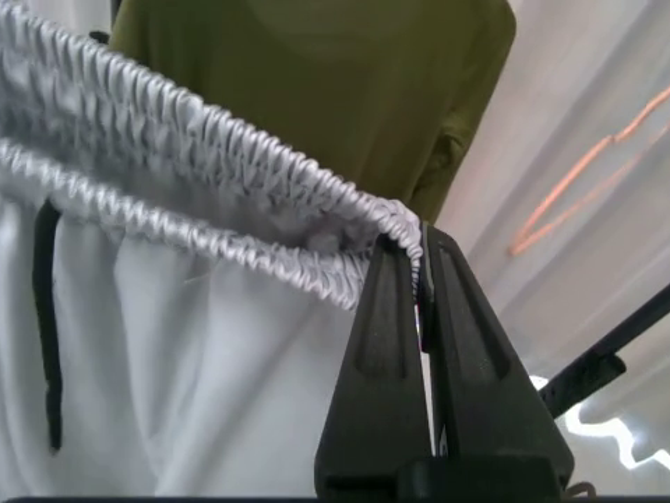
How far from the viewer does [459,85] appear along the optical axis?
1.756ft

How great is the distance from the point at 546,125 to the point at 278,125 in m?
0.759

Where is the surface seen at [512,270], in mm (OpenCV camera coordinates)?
(487, 51, 1205)

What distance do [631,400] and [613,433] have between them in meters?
0.151

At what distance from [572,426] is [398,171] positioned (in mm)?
1154

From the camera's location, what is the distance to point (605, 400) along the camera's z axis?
128.1 centimetres

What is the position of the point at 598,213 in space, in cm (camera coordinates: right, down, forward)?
(62.5, -9.1, 102.5)

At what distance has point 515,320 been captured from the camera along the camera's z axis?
4.260ft

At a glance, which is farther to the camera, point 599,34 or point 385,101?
point 599,34

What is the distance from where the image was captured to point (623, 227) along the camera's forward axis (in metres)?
1.021

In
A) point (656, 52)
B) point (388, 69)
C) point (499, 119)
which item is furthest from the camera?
point (499, 119)

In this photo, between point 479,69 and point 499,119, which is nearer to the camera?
point 479,69

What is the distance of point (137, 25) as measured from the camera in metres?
0.378

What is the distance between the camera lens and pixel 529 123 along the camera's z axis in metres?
0.999

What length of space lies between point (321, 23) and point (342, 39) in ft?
0.083

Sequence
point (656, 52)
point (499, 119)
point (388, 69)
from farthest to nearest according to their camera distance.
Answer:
point (499, 119) → point (656, 52) → point (388, 69)

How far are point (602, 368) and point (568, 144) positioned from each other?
0.674 m

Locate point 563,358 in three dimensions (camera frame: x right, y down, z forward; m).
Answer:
(0.679, 0.318, 1.293)

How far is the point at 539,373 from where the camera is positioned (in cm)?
135.9

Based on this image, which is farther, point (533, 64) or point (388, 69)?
point (533, 64)

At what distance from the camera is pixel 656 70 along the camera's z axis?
834mm

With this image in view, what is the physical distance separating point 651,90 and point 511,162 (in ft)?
1.038

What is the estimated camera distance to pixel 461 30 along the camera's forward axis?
0.471 metres
